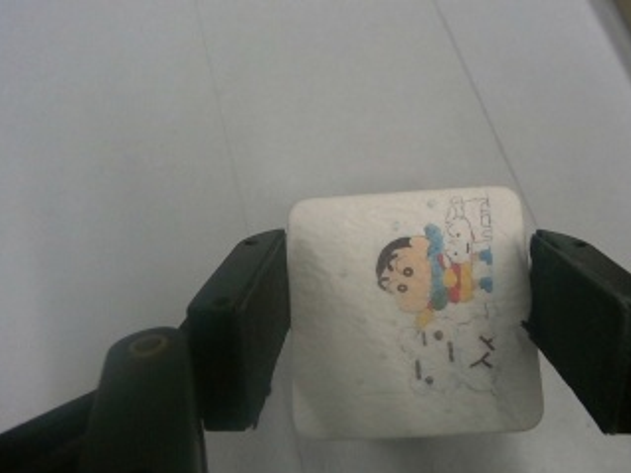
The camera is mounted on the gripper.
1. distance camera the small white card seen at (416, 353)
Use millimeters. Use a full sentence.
The distance from the camera to the small white card seen at (416, 353) is 85 mm.
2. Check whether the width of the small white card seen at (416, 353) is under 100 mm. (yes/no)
yes
